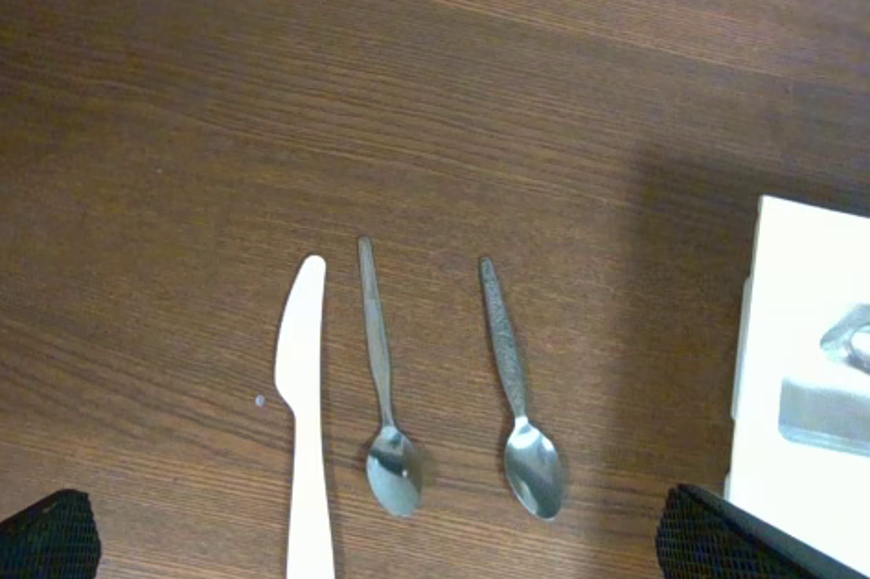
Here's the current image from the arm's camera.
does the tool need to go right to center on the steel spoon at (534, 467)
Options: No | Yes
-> Yes
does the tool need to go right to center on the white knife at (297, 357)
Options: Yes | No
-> No
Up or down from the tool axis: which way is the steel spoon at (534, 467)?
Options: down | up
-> down
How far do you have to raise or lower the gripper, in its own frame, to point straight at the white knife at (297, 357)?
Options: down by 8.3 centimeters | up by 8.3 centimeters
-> down by 8.3 centimeters
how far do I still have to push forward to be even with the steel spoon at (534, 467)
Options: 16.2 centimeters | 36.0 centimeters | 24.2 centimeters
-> 16.2 centimeters
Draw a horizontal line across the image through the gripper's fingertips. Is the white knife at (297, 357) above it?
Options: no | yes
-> yes
